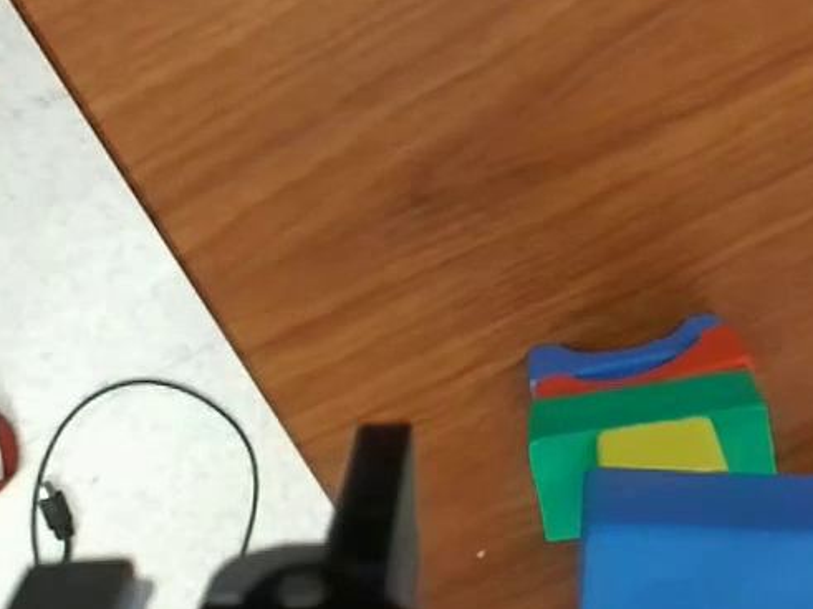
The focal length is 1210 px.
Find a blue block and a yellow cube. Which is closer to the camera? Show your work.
Blue block: pixel (731, 560), depth ≈ 24.6 cm
Yellow cube: pixel (664, 444), depth ≈ 30.1 cm
Compare the depths: 24.6 < 30.1
Closer: blue block
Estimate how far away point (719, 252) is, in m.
0.39
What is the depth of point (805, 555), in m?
0.24
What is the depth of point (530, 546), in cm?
42.1
